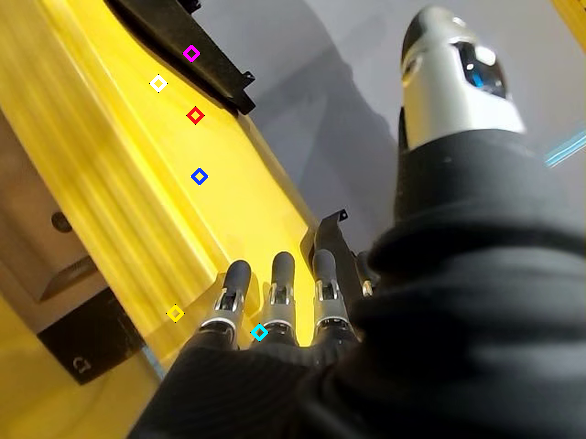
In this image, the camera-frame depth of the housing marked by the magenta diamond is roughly 27.5 cm.
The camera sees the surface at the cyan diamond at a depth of 11.7 cm.
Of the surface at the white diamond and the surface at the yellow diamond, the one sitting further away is the surface at the white diamond.
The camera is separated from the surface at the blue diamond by 17.6 cm.
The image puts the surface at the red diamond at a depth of 22.7 cm.
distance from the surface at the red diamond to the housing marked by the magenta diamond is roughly 9.4 cm
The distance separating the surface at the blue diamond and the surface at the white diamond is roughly 8.2 cm.
